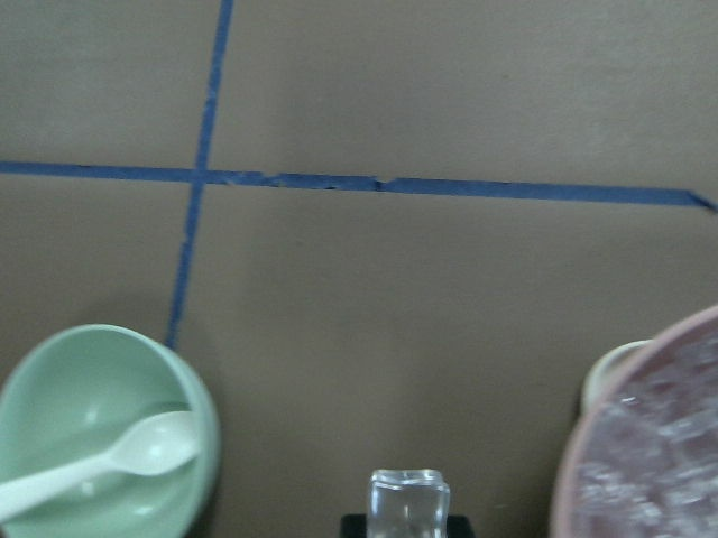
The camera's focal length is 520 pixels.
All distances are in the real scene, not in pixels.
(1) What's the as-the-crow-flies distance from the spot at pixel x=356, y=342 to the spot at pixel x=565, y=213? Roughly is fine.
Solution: The actual distance between the spot at pixel x=356, y=342 and the spot at pixel x=565, y=213 is close to 0.15 meters.
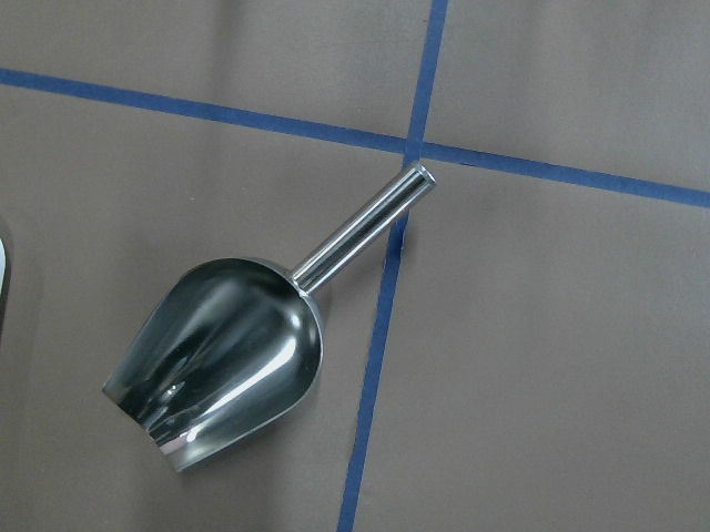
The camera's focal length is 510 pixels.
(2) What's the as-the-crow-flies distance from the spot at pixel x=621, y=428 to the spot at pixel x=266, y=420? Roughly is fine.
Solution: The actual distance between the spot at pixel x=621, y=428 and the spot at pixel x=266, y=420 is close to 0.23 meters.
